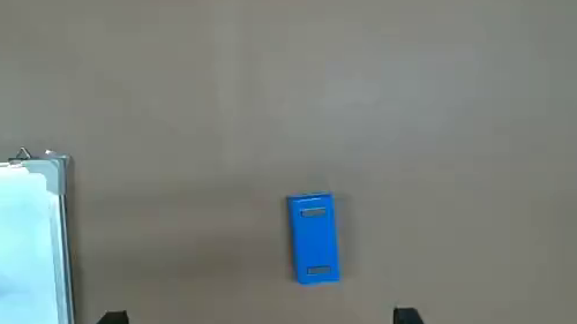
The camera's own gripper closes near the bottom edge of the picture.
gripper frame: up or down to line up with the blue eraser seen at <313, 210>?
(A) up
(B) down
B
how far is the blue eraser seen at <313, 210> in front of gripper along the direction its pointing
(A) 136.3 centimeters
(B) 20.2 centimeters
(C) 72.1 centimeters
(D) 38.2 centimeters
D
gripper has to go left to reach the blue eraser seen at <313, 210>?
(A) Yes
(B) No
B
